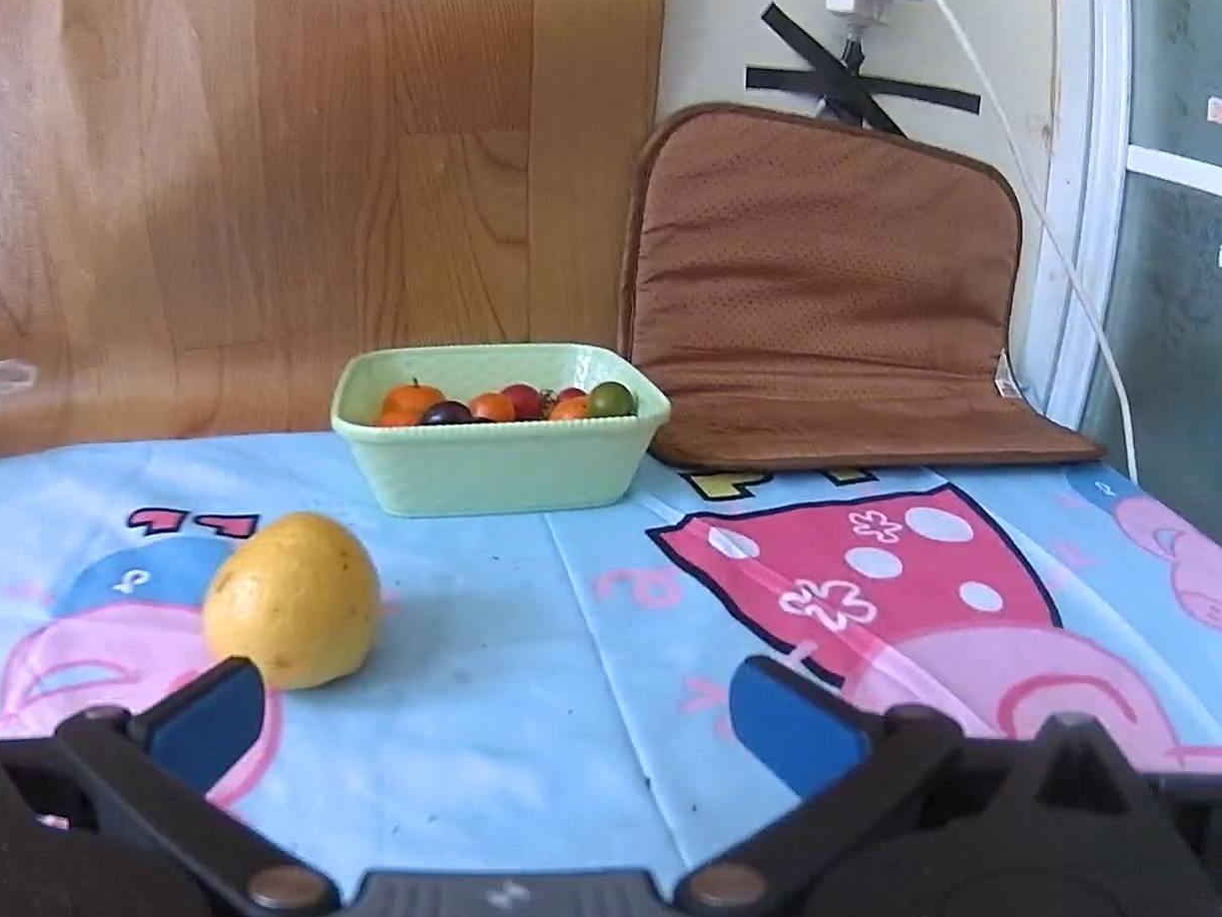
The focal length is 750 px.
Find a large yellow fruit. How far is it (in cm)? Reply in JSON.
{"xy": [291, 604], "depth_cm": 23.1}
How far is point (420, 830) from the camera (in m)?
0.204
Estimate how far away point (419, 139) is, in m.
0.449
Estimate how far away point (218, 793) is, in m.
0.212
